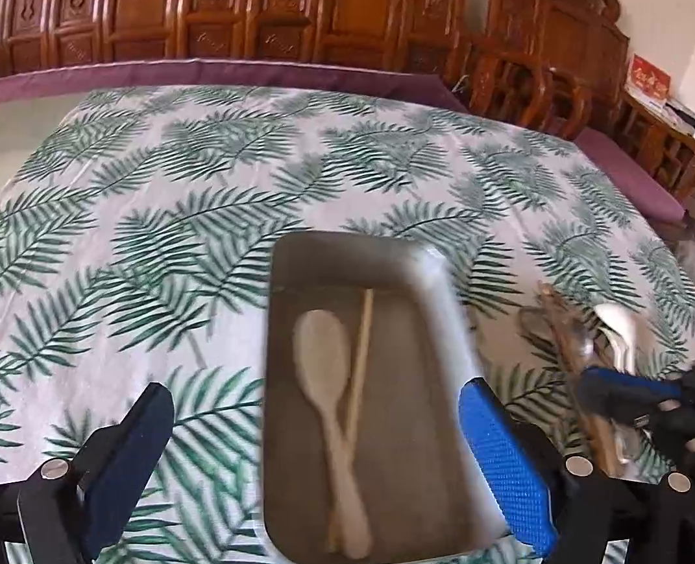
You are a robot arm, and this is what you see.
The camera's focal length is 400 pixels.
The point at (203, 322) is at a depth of 266mm.
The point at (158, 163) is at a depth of 395mm.
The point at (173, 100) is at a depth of 523mm.
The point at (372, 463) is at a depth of 218mm.
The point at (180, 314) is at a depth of 266mm.
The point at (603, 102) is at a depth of 1286mm.
